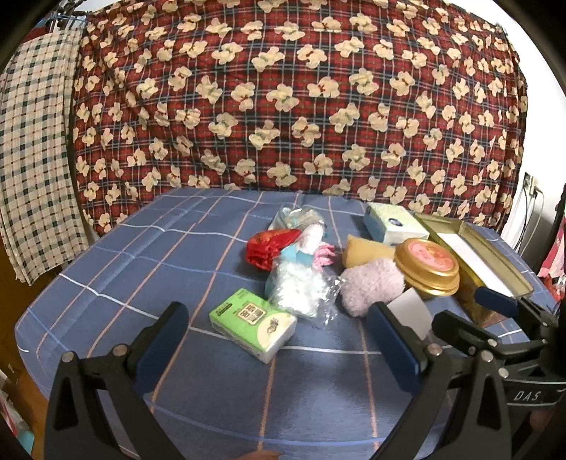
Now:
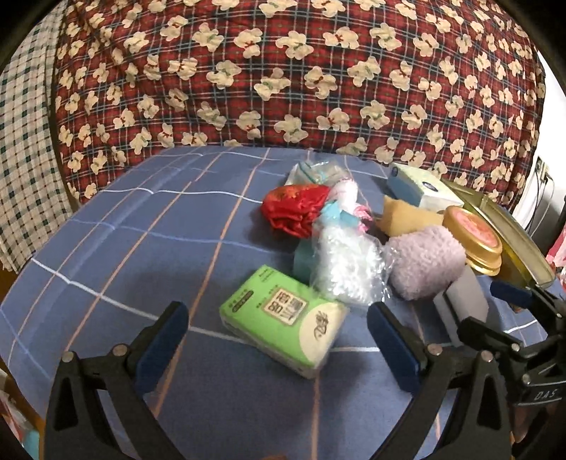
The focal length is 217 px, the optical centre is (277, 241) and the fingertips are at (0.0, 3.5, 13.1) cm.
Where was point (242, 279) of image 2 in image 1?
[227, 297]
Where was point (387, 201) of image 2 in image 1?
[349, 239]
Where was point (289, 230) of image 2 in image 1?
[260, 265]
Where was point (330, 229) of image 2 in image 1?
[283, 264]
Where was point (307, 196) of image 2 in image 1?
[277, 239]
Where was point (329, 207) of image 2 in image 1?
[287, 249]
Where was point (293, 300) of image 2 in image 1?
[257, 310]
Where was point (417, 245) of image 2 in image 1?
[361, 274]
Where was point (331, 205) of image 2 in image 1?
[290, 247]
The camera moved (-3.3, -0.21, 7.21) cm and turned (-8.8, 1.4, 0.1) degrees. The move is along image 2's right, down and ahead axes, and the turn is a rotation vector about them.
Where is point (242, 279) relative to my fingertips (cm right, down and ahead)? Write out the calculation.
In image 1: (227, 297)
Lens distortion: too large to triangulate
Depth ≈ 17.2 cm
Right of the camera = (x − centre x) × depth ÷ focal length = (242 − 277) × 17.2 ÷ 217 = -2.8 cm
Down from the camera = (y − centre y) × depth ÷ focal length = (279 − 241) × 17.2 ÷ 217 = 3.0 cm
From the fingertips = (right, down, depth) − fingertips = (-2.8, 3.0, 17.2) − (0.0, 3.5, 13.1) = (-2.8, -0.5, 4.1) cm
Between the fingers? no
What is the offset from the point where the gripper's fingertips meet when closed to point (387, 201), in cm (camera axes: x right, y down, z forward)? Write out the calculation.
In image 1: (349, 239)
Lens distortion: too large to triangulate
Depth ≈ 22.5 cm
Right of the camera ≈ 12.9 cm
Down from the camera ≈ -4.7 cm
From the fingertips = (right, down, depth) − fingertips = (12.9, -4.7, 22.5) − (0.0, 3.5, 13.1) = (12.9, -8.2, 9.4) cm
Between the fingers? no
